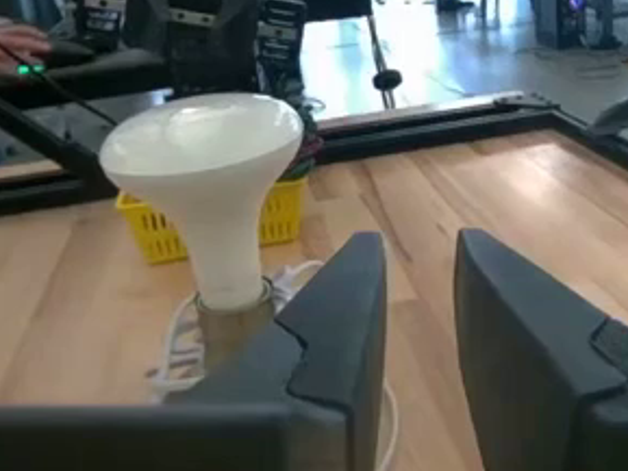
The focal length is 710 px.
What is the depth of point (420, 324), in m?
0.458
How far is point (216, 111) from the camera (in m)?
0.340
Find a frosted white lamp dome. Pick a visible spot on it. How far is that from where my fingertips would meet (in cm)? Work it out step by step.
Where the fingertips would meet: pixel (423, 258), depth ≈ 10.9 cm
Frosted white lamp dome: pixel (198, 155), depth ≈ 30.9 cm
Forward = object depth - fingertip depth = 30.9 - 10.9 = 20.0 cm
Right of the fingertips ≈ -7.9 cm
Down from the fingertips ≈ -1.1 cm
Straight-line distance = sqrt(forward^2 + right^2 + down^2) = sqrt(20.0^2 + (-7.9)^2 + (-1.1)^2) = 21.5 cm
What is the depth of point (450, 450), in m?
0.351
